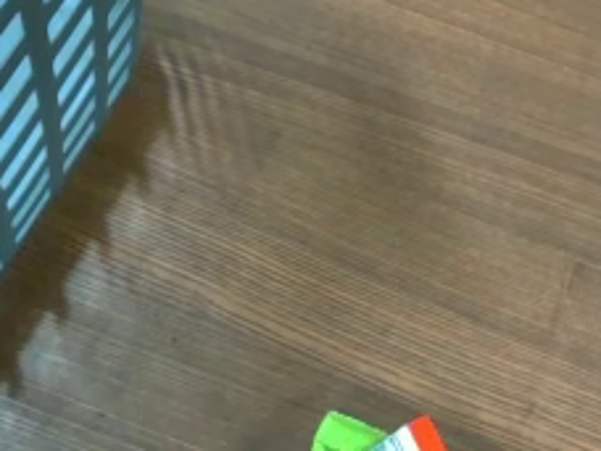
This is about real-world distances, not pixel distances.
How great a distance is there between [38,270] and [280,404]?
0.13 m

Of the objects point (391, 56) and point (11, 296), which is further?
point (391, 56)

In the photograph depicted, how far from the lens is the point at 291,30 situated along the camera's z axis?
463 mm

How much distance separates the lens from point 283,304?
1.344 feet

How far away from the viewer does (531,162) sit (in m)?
0.45

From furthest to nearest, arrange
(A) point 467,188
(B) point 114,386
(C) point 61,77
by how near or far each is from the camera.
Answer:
(A) point 467,188 → (B) point 114,386 → (C) point 61,77

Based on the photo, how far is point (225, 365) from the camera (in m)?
0.40

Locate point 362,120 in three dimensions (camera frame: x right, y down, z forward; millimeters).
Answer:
(33, -56, 449)

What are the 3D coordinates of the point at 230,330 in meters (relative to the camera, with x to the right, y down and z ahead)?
(-0.032, 0.048, 0.402)

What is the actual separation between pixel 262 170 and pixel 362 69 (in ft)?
0.27

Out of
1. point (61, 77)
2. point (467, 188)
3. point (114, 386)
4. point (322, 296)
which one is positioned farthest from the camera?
point (467, 188)

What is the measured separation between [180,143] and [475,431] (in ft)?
0.65

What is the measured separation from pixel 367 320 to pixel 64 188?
0.16m

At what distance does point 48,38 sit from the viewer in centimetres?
26.4

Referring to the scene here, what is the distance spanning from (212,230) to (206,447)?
0.10 m

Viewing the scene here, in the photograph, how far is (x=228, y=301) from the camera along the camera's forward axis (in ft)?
1.33

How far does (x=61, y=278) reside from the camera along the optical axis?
1.315ft

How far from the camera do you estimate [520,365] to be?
0.41 m

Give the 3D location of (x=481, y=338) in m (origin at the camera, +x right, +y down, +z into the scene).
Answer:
(0.087, 0.054, 0.415)

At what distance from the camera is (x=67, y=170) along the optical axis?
0.38m

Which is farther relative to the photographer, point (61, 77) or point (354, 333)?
point (354, 333)

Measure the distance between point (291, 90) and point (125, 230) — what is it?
0.11m
